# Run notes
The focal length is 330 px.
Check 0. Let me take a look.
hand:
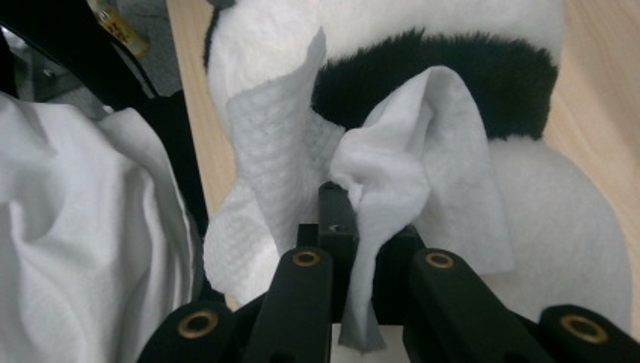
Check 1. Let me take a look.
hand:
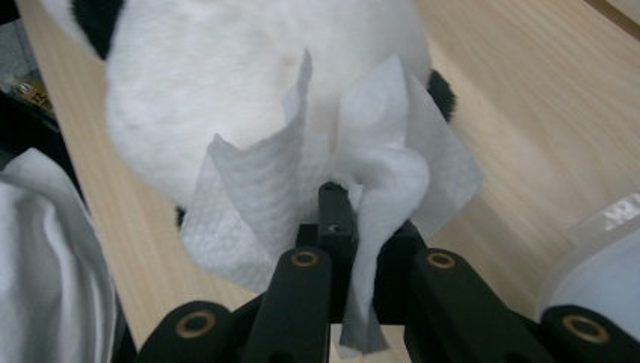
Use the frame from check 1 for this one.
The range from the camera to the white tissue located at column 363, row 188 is 9.5 centimeters.
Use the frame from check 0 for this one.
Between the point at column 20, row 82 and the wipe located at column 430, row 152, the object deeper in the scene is the point at column 20, row 82.
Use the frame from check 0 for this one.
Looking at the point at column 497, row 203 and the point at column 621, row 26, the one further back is the point at column 621, row 26.
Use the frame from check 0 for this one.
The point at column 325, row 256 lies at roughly 7.3 centimeters from the camera.
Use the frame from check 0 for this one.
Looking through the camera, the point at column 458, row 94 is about 9.3 centimeters away.
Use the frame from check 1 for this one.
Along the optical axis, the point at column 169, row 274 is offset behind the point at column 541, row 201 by 2.6 centimeters.
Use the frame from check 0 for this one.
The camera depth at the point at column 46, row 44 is 37.3 centimeters.
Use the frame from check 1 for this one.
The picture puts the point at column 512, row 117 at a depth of 18.0 centimeters.
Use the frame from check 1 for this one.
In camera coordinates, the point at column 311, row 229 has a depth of 9.4 centimeters.
